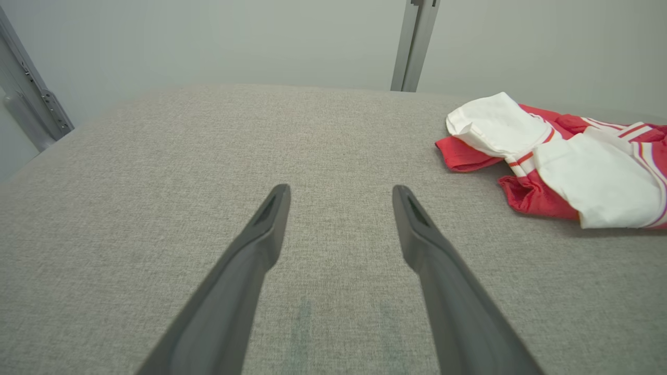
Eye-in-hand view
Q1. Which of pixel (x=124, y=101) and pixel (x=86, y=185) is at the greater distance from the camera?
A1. It would be pixel (x=124, y=101).

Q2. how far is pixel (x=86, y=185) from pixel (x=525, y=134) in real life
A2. I'd say 0.403 meters.

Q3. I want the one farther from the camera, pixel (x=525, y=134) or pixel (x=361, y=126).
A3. Pixel (x=361, y=126) is deeper.

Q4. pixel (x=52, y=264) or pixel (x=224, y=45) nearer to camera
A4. Pixel (x=52, y=264), by the look of it.

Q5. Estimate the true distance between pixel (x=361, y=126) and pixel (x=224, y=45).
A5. Roughly 0.522 meters.

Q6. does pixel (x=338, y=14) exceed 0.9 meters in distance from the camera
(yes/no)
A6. no

